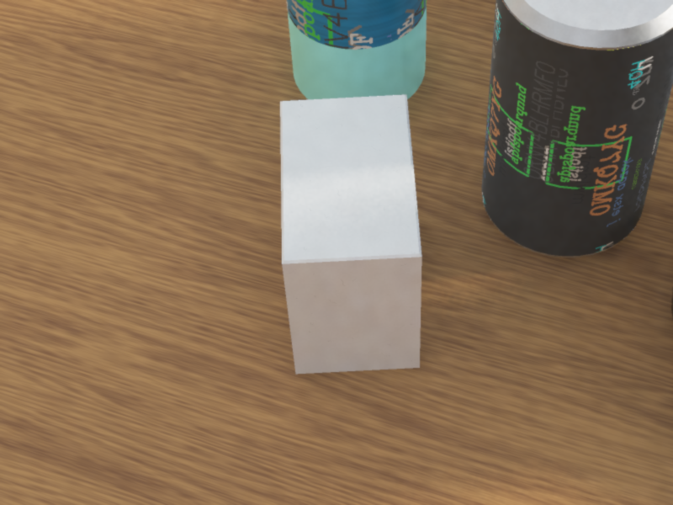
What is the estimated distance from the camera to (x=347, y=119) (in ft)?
1.537

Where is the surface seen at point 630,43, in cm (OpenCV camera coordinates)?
(9.6, -6.8, 42.0)

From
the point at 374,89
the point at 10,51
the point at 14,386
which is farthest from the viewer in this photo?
the point at 10,51

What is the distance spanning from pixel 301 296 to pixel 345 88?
0.138m

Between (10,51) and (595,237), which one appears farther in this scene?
(10,51)

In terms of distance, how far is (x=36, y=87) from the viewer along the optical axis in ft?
1.921

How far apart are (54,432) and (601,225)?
0.725 ft

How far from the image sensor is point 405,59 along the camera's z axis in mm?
550

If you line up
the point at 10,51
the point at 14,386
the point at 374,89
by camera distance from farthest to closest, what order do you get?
the point at 10,51 → the point at 374,89 → the point at 14,386

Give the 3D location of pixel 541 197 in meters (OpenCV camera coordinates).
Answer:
(0.077, -0.021, 0.486)

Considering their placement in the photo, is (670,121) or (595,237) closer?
(595,237)

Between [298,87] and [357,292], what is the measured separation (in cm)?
16.1

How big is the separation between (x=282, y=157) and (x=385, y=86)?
4.39 inches

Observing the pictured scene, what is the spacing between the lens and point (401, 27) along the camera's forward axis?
0.534 metres

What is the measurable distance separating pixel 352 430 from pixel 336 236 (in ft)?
0.260

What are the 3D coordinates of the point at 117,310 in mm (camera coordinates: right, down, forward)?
(-87, 23, 509)

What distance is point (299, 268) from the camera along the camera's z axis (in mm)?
434

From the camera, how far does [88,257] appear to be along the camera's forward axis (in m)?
0.526

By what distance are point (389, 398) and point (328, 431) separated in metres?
0.026

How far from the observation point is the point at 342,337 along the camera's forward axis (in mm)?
468

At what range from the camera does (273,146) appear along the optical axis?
55.8 centimetres

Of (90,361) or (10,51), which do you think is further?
(10,51)

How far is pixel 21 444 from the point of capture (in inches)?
18.67
